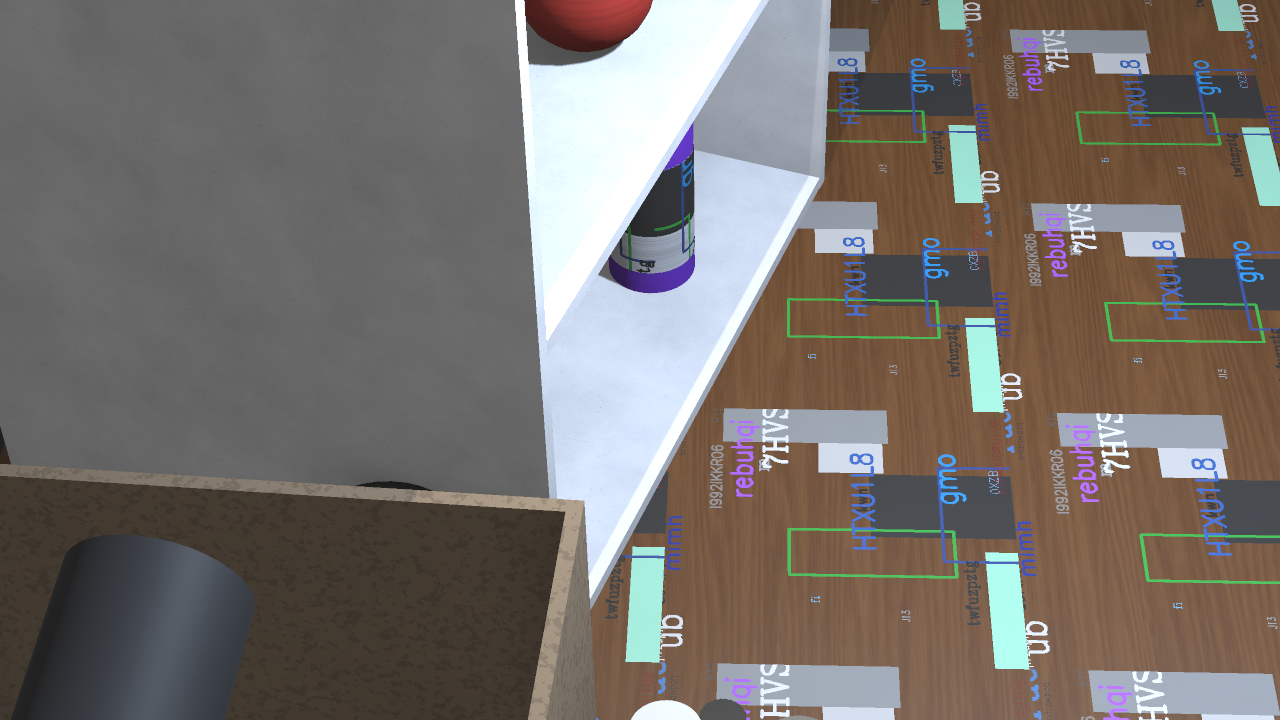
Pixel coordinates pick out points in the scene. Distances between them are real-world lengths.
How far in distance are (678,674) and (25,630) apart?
316 mm

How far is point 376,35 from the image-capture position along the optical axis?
94.0 cm

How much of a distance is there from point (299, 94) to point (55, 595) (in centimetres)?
22.6

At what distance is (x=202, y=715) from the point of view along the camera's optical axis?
0.888 metres

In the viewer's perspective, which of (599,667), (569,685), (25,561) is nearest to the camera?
(569,685)

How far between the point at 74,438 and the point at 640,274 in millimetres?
334

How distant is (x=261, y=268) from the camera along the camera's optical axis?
1.057m

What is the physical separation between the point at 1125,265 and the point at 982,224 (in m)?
0.088

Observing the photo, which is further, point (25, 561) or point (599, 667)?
point (599, 667)

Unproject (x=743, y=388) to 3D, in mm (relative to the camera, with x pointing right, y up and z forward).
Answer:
(57, -16, 1309)

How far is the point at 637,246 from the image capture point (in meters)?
1.334

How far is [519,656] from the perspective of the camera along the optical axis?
1.000 meters

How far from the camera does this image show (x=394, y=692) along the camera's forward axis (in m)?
1.026

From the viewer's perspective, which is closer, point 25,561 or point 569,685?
point 569,685

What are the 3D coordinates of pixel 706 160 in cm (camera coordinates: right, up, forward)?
(4.0, 12.1, 144.6)

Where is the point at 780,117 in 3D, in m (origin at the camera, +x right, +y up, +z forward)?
(0.083, 0.144, 1.412)

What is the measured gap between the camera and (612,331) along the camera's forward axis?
4.375ft

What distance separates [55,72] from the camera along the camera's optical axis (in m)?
1.025

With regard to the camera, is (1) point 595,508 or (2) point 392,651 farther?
(1) point 595,508

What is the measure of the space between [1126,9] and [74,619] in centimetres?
92.1

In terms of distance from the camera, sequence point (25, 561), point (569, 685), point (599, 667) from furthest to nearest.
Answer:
point (599, 667)
point (25, 561)
point (569, 685)

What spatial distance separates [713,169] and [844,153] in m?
0.085

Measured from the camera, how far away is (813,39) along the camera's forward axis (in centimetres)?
136.5
